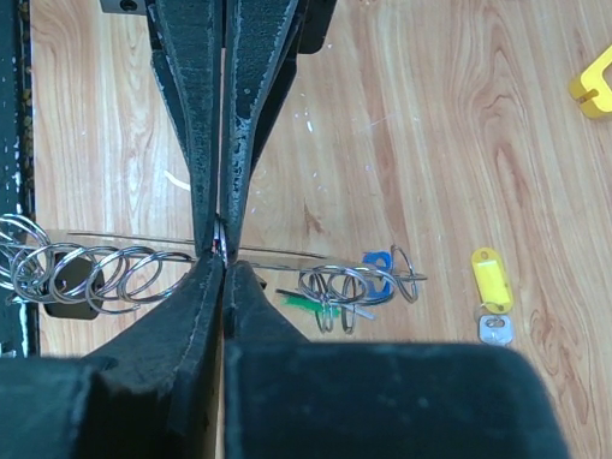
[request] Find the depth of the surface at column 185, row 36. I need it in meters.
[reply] That's 0.121 m.
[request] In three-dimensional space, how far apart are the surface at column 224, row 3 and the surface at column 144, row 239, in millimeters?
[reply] 273 mm
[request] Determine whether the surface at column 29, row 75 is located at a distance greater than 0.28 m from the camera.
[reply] yes
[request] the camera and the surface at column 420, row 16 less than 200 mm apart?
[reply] no
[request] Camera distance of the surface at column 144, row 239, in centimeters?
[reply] Estimated at 36.8 cm.
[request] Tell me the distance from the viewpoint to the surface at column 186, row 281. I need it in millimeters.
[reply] It's 120 mm away.
